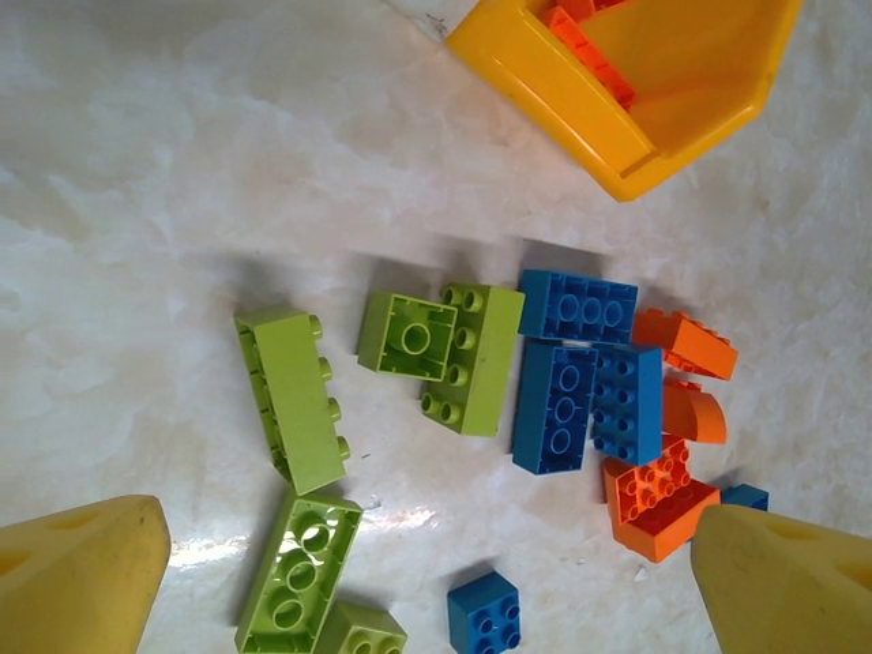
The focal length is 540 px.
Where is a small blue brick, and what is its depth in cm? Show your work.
Position in the image: (483, 606)
Endpoints: (448, 616), (519, 611)
Span in pixels = √((519 - 448)² + (616 - 611)²) = 71 px
Physical span ≈ 3.6 cm
Depth = focal length × physical span / span in pixels = 540 × 3.6 / 71 = 27.4 cm
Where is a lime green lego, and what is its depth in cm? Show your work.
Position in the image: (465, 402)
Endpoints: (456, 429), (486, 287)
Span in pixels = √((486 - 456)² + (429 - 287)²) = 145 px
Physical span ≈ 6.1 cm
Depth = focal length × physical span / span in pixels = 540 × 6.1 / 145 = 22.7 cm
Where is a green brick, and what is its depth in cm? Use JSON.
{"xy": [289, 374], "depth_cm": 18.2}
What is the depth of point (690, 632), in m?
0.397
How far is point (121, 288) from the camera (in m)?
0.181
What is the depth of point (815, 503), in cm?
47.9
